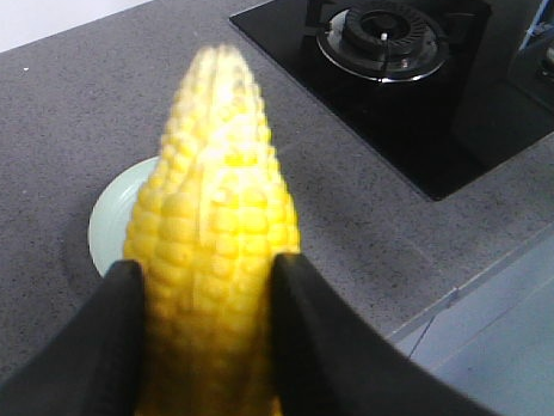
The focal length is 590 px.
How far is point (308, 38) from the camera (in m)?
0.836
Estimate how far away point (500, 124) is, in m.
0.725
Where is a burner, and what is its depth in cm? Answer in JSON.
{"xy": [382, 41], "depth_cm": 78.2}
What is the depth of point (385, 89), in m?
0.766
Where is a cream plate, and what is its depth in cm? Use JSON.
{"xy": [112, 209], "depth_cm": 62.0}
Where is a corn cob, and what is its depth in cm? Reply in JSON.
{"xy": [213, 220], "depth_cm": 11.3}
